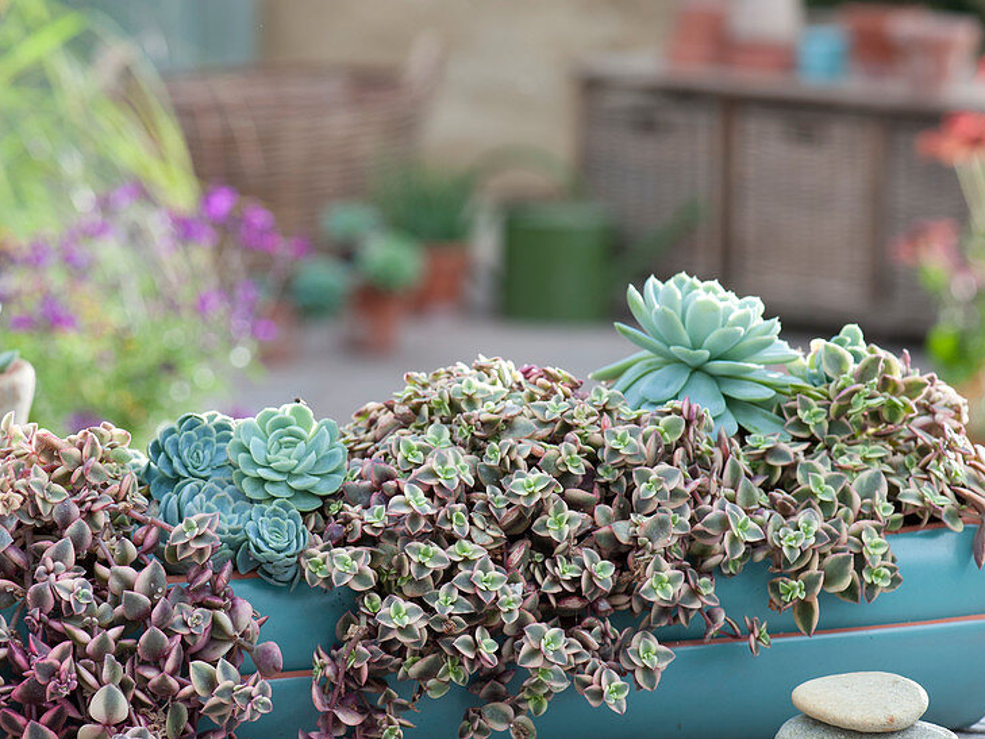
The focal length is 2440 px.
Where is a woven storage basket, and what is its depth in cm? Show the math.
Pixel: (301, 130)
Edges: (189, 142), (420, 118)
Apparent size = sqrt((420 - 189)**2 + (142 - 118)**2) = 232 px
Actual size ~ 39.0 cm
Distance from the camera = focal length * actual size / apparent size = 2440 * 39.0 / 232 = 410.2 cm
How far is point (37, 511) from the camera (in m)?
1.178
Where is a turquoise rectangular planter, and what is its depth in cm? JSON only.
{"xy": [668, 716], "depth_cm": 124.5}
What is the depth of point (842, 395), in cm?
126.7
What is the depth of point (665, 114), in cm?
431.7
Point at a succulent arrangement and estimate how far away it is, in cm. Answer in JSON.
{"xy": [611, 530], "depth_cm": 120.0}
